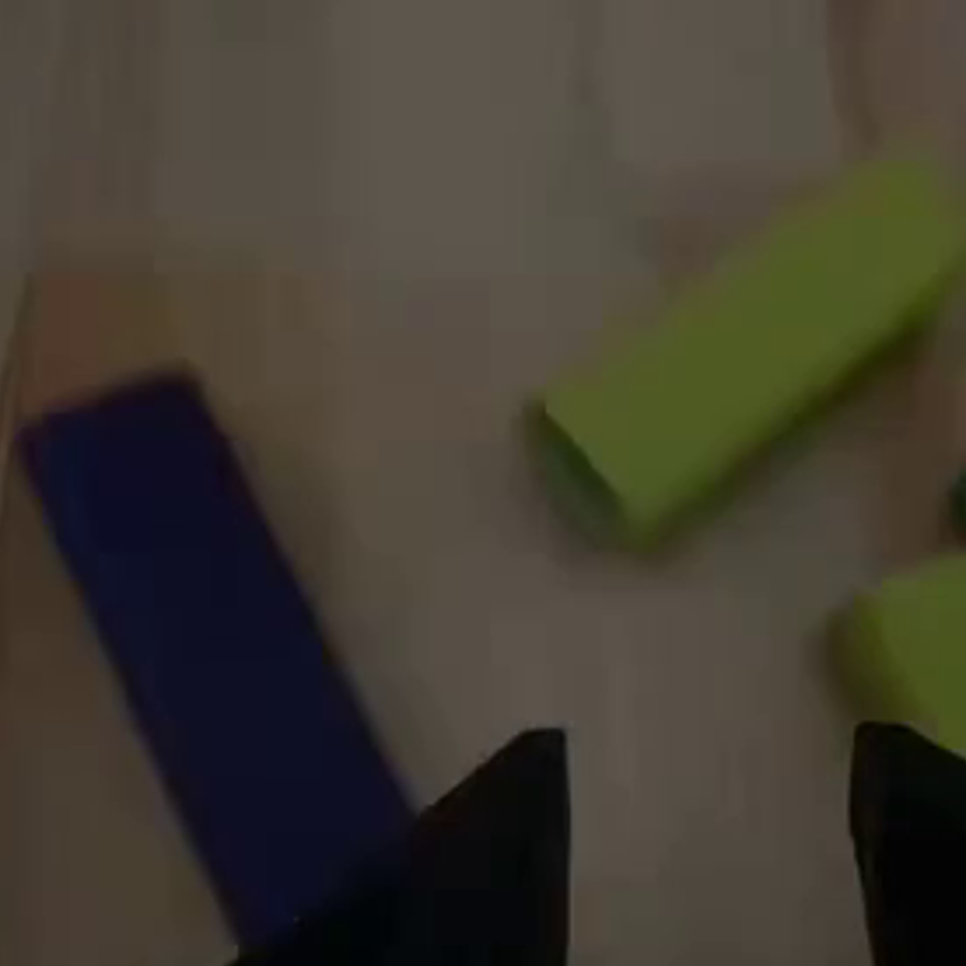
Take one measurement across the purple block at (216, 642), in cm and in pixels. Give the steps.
Actual size ≈ 2.4 cm
Opposite edges: (124, 689), (306, 598)
Size in pixels = √((306 - 124)² + (689 - 598)²) = 203 px
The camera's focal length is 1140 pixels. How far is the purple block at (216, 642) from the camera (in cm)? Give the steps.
Depth = focal length · actual size / size in pixels = 1140 · 2.4 / 203 = 13.5 cm
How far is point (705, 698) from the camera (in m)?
0.159
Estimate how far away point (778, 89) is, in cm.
20.3
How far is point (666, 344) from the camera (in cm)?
16.1
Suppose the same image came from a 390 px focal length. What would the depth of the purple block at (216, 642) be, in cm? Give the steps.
Depth = focal length · actual size / size in pixels = 390 · 2.4 / 203 = 4.6 cm
